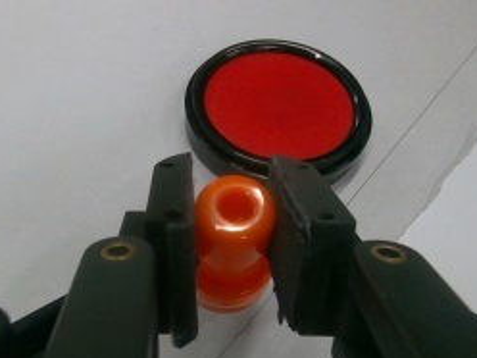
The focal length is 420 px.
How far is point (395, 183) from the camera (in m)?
0.153
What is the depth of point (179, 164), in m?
0.103
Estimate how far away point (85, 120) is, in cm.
16.0
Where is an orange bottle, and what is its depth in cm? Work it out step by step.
Location: (233, 201)
Opposite edges: (236, 176), (236, 310)
Apparent size = 310 - 176 = 134 px
True size ≈ 3.4 cm
Depth = focal length · true size / apparent size = 420 · 3.4 / 134 = 10.7 cm
